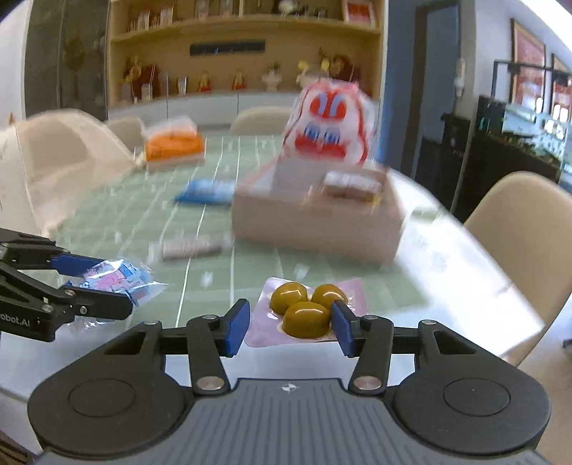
- Which one is more distant from the lens: the spot at (x=337, y=375) or the desk near (x=125, y=215)?
- The desk near (x=125, y=215)
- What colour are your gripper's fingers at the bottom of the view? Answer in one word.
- Black
- Compute the depth of the spot at (x=320, y=156) in camera coordinates. [mm]
- Roughly 574 mm
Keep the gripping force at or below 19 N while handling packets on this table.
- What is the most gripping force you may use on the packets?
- 19 N
- I'd like to know the distance between the spot at (x=392, y=140) and the desk near (x=125, y=215). [mm]
- Roughly 3151 mm
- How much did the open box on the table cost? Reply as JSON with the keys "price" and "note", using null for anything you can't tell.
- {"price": null, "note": "The price can't be told from the photo."}
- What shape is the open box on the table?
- Roughly rectangular
- Report the point-to-point distance between the spot at (x=485, y=292) and the spot at (x=231, y=162). [mm]
- Roughly 604 mm
